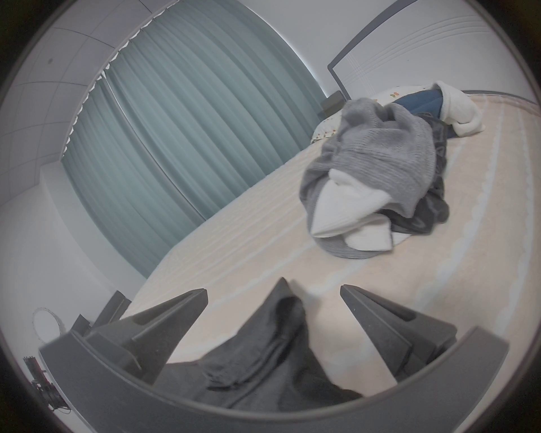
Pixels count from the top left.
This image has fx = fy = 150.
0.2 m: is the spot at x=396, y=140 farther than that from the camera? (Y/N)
N

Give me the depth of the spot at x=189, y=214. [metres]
1.455 m

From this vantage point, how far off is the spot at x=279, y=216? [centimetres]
36.9 cm

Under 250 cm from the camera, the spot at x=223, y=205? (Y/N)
Y

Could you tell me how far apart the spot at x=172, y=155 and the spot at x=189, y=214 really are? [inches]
24.9 in

